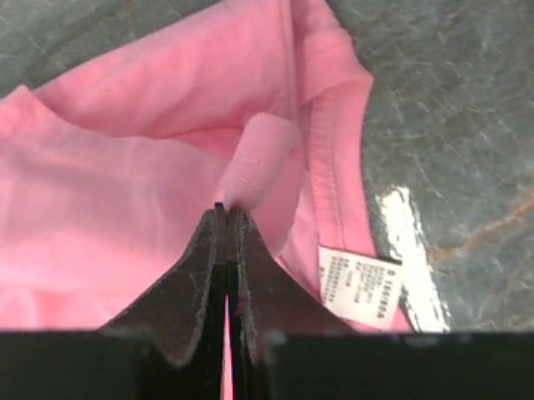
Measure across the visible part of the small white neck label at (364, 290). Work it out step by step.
Actual size ~ 3.6 cm
Endpoints: (321, 283), (399, 296)
Size in pixels = sqrt((399 - 321)**2 + (296 - 283)**2) = 79 px
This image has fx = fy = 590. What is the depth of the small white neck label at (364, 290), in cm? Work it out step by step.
Depth = focal length * actual size / size in pixels = 590 * 3.6 / 79 = 26.9 cm
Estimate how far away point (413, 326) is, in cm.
26.9
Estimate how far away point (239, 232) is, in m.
0.124
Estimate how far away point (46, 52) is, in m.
0.296
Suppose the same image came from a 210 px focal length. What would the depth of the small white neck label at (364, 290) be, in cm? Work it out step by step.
Depth = focal length * actual size / size in pixels = 210 * 3.6 / 79 = 9.6 cm
